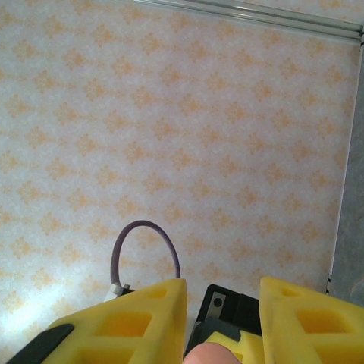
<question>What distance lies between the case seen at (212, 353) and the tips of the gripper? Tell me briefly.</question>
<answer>The fingertips are 32 mm from the case seen at (212, 353).</answer>
